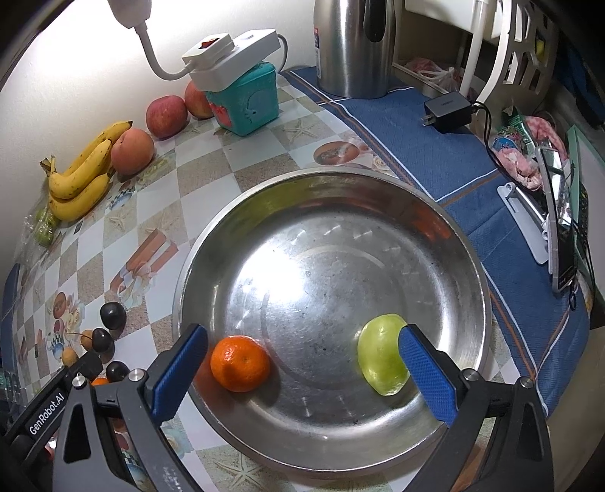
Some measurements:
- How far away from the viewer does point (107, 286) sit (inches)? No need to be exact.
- Roughly 8 in
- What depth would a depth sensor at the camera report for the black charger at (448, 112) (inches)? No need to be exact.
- Roughly 9 in
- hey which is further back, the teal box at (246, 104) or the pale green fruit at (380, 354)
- The teal box
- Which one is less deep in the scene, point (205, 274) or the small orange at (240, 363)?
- The small orange at (240, 363)
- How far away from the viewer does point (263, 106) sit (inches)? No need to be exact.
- Roughly 10 in
